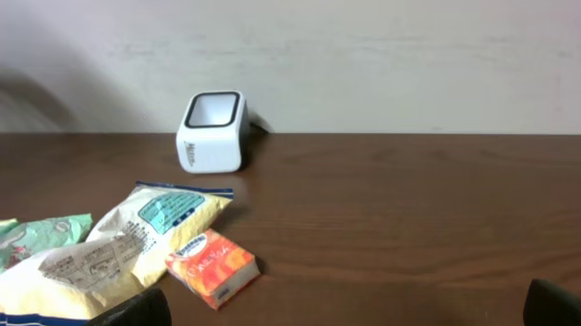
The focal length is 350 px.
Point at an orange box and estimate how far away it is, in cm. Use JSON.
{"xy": [213, 266], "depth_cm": 30.3}
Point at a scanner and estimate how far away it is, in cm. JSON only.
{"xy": [211, 130], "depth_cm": 48.5}
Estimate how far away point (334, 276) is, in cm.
33.0
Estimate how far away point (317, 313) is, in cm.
29.3
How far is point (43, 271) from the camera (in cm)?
24.8
